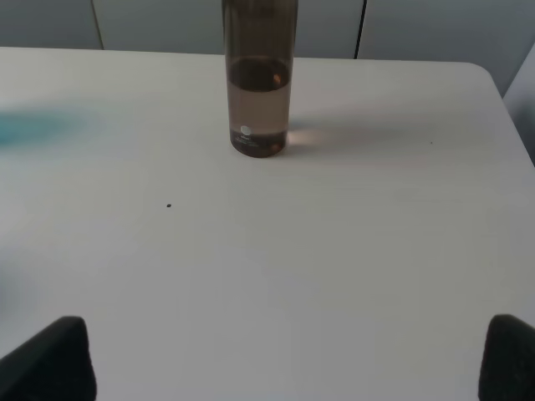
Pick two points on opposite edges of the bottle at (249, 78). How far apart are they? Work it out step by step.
True size ≈ 5.9 cm
Edges: (226, 78), (290, 78)
Apparent size = 290 − 226 = 64 px
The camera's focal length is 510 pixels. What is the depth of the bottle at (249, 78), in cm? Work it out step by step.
Depth = focal length × true size / apparent size = 510 × 5.9 / 64 = 47.0 cm
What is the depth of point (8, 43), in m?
0.804
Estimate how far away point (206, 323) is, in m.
0.382
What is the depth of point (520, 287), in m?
0.417
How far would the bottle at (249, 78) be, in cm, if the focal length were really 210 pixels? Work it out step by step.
Depth = focal length × true size / apparent size = 210 × 5.9 / 64 = 19.4 cm
